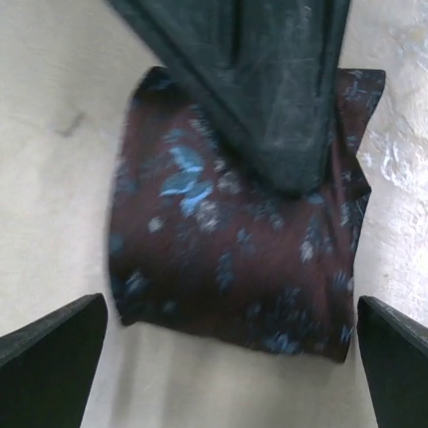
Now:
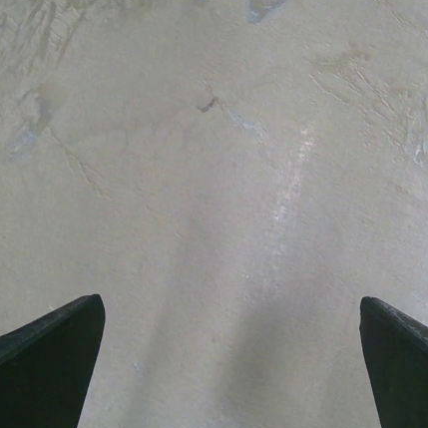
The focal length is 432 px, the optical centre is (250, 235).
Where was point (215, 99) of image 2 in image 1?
[82, 115]
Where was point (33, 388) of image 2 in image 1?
on the gripper
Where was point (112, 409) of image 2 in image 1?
out of view
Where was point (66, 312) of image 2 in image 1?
on the gripper
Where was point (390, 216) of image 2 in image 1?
[357, 264]
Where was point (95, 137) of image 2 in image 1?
out of view
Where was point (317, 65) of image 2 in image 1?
hidden
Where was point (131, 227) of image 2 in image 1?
out of view
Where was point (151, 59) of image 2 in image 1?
out of view
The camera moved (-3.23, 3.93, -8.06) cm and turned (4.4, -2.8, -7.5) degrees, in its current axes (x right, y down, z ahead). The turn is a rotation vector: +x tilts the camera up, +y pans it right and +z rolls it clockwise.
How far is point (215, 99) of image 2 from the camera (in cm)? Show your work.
In image 1: (82, 115)
Lens distortion: small
With the camera's turn undone = (82, 115) rotated by (-4.4, 2.8, 7.5) degrees = (123, 133)
Parallax in x = 123 − 215 = -92 px
Pixels from centre = 123 − 250 = -127 px
Depth = (focal length × move right − pixels from centre × move ahead) / parallax = (432 × (-3.23) − (-127) × (-8.06)) / (-92) = (-1395.36 − 1023.62) / (-92) = -2418.98 / (-92) = 26.3 cm
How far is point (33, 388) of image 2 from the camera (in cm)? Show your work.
In image 1: it moves with the camera, so can't triangulate
Depth ≈ 9.9 cm
